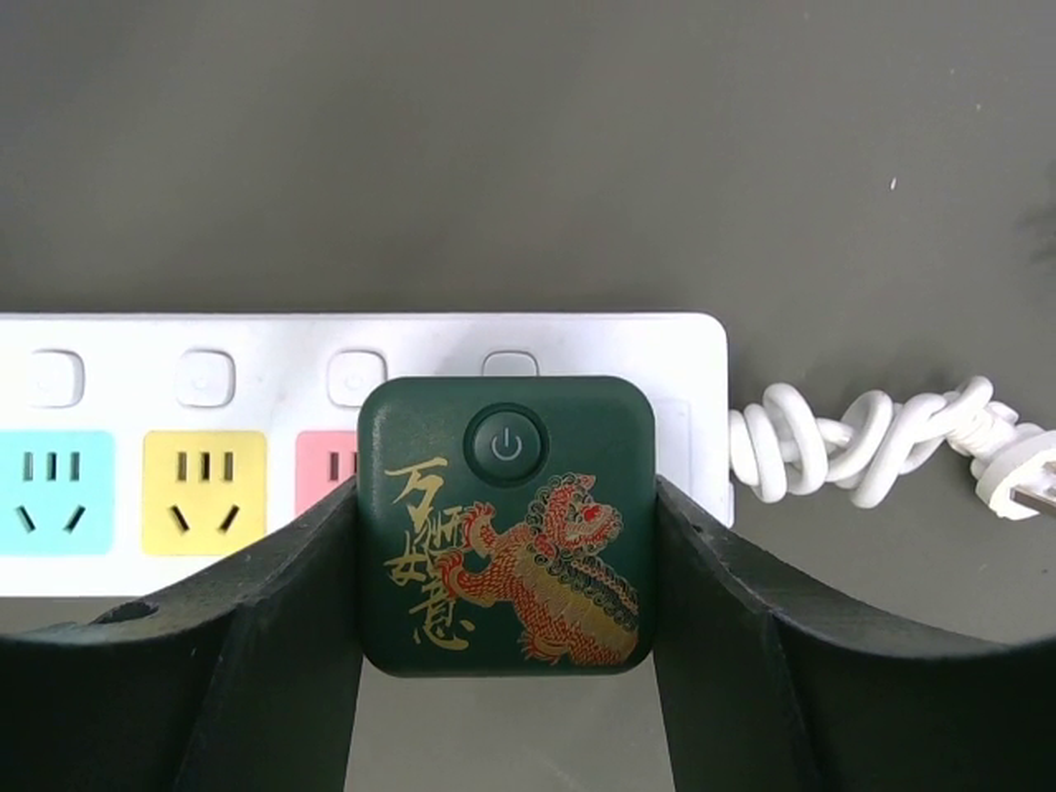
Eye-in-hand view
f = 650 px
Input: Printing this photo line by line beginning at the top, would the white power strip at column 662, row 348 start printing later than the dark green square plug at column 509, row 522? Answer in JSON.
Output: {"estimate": "no"}
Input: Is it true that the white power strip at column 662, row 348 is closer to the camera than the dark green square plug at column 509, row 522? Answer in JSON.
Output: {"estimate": "no"}
